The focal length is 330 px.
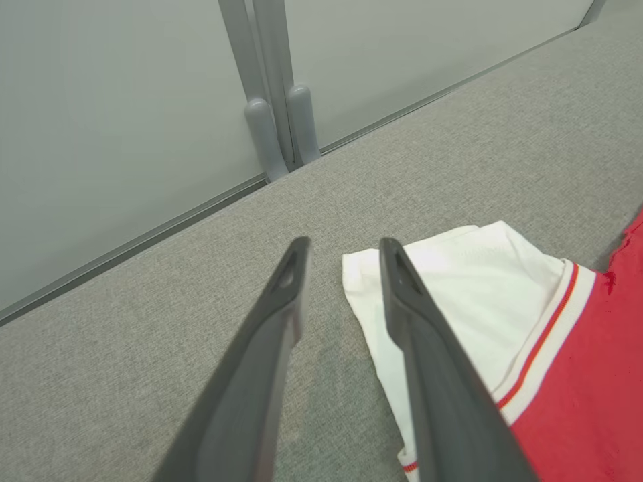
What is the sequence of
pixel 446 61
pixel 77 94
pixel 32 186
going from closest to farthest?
pixel 77 94, pixel 32 186, pixel 446 61

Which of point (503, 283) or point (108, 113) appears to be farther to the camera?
point (108, 113)

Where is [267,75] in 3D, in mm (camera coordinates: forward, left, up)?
(475, 79, 245)

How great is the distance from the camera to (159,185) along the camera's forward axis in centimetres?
52.5

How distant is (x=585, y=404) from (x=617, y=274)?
0.088 metres

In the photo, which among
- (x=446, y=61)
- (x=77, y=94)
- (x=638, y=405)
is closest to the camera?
(x=638, y=405)

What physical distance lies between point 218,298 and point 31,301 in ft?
1.752

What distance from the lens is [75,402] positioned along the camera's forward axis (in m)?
0.191

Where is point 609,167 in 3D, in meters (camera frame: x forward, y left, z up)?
(0.254, -0.239, 0.061)

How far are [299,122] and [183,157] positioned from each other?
201mm

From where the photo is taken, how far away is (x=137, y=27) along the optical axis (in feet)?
1.141

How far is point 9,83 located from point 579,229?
54.1cm

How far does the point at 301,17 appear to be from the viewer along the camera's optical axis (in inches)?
16.76

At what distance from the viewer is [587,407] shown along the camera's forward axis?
16.9cm

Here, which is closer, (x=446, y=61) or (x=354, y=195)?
(x=354, y=195)

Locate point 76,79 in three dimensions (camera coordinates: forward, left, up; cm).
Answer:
(35.6, 27.1, 17.9)

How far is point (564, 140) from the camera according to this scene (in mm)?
273

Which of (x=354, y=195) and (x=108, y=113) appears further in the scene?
(x=108, y=113)

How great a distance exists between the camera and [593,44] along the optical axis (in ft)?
1.220

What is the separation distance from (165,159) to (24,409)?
1.251ft

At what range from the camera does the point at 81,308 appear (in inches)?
8.94

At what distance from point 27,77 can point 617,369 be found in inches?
21.93

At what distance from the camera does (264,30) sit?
41.9 cm
